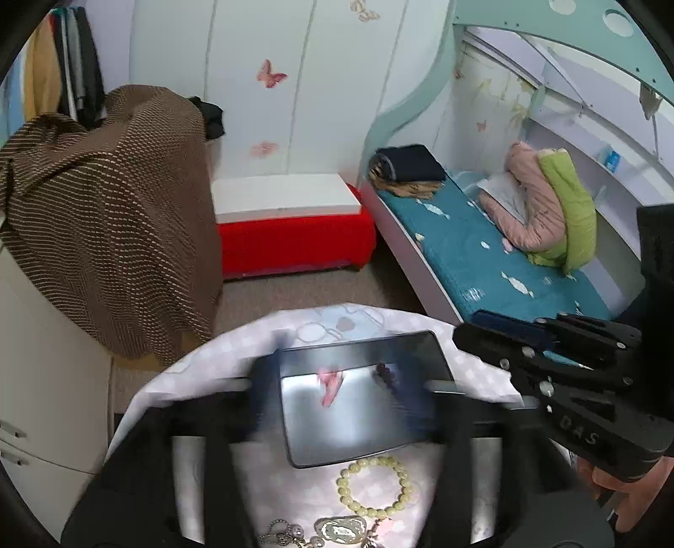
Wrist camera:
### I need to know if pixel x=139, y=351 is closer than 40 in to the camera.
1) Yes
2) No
1)

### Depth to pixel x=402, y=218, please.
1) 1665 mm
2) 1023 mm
2)

